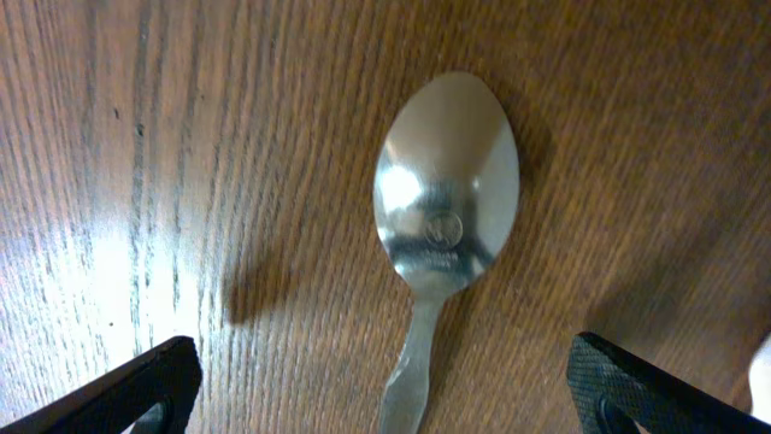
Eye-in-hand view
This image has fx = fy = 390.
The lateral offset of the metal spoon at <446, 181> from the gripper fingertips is 0.013 m to the right.
